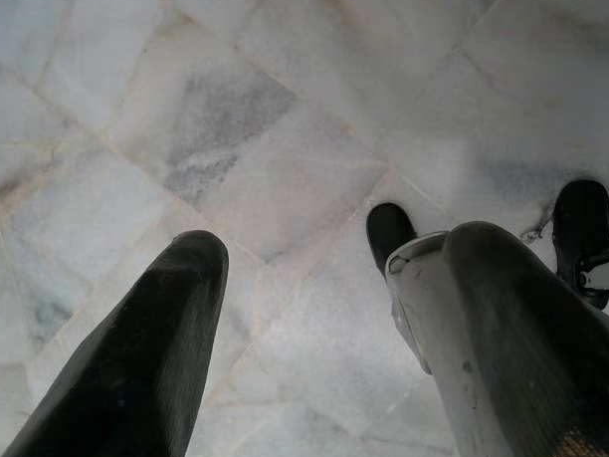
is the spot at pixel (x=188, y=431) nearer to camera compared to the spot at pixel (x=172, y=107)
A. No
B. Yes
B.
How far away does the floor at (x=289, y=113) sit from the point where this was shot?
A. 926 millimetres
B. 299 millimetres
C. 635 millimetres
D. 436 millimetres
C.
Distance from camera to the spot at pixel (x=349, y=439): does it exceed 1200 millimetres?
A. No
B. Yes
A.
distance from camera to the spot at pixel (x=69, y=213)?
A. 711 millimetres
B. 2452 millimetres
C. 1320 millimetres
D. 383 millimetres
A.
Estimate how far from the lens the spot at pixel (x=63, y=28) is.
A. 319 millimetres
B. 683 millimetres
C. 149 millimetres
B.
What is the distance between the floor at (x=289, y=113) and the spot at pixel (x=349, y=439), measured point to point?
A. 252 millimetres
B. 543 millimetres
B.
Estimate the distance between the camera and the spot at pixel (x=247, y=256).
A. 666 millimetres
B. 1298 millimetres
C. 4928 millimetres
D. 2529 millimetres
A.
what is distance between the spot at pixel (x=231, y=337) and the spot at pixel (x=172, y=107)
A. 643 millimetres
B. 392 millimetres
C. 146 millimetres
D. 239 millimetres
B.
